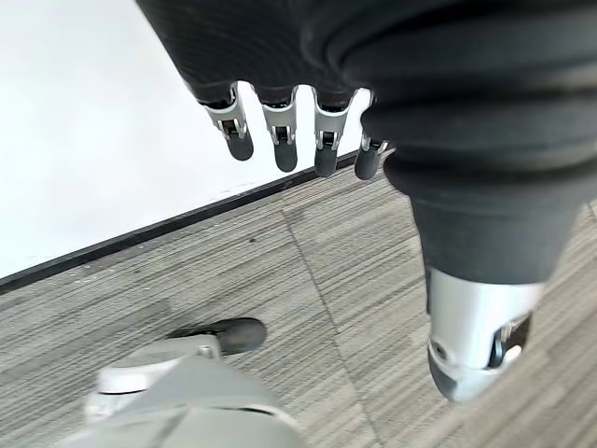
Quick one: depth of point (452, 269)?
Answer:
around 6.6 cm
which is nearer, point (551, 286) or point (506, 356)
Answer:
point (506, 356)
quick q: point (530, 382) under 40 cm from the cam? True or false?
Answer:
false
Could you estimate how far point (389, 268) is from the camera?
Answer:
around 69.8 cm
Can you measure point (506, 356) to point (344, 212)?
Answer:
around 62.4 cm
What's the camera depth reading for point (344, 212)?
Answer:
around 68.9 cm
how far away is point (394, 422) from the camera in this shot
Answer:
around 63.8 cm
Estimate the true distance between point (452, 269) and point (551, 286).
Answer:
around 103.7 cm
